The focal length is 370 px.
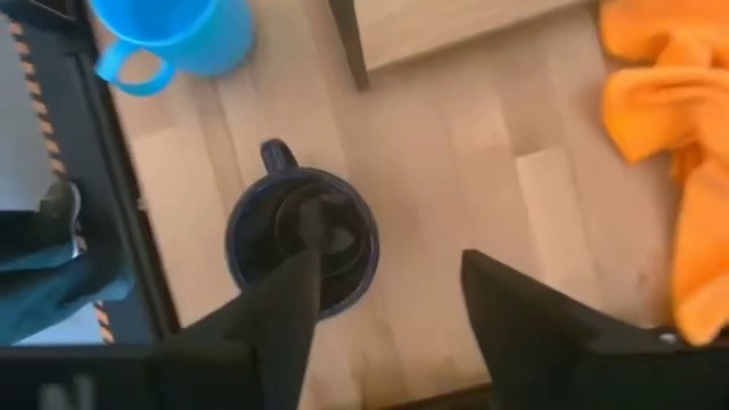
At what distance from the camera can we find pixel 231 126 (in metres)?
0.324

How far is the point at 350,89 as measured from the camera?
318mm

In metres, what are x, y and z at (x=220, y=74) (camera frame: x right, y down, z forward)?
(-0.120, -0.110, 0.313)

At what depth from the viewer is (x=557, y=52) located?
309mm

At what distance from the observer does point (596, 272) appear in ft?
1.019

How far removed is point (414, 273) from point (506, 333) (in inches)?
9.37

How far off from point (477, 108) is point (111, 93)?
0.327m

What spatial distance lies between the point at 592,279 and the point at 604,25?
0.213 metres

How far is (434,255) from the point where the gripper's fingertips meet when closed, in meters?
0.216

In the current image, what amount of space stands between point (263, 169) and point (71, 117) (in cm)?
18.7

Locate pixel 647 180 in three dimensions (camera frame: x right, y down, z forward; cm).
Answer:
(24.1, -2.0, 30.7)

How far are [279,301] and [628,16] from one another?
1.215 ft

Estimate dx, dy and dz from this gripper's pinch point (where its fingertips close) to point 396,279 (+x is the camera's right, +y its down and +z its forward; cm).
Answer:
(2.0, 4.7, 21.0)

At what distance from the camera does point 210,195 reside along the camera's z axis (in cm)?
32.7

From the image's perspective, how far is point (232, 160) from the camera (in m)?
0.325

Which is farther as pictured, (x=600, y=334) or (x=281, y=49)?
(x=281, y=49)

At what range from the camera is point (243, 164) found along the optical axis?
324 mm

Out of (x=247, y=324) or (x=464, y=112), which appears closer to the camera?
(x=247, y=324)

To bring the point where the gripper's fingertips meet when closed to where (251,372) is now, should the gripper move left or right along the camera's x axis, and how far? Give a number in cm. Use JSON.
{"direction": "left", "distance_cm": 2.7}

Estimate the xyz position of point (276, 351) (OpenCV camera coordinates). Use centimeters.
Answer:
(-1.5, 2.6, 6.5)

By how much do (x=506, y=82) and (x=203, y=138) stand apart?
26.8cm

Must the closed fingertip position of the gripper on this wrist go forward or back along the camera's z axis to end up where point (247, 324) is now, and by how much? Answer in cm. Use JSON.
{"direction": "back", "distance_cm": 4.7}

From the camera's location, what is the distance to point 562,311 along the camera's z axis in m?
0.070

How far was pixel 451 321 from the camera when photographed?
1.041ft
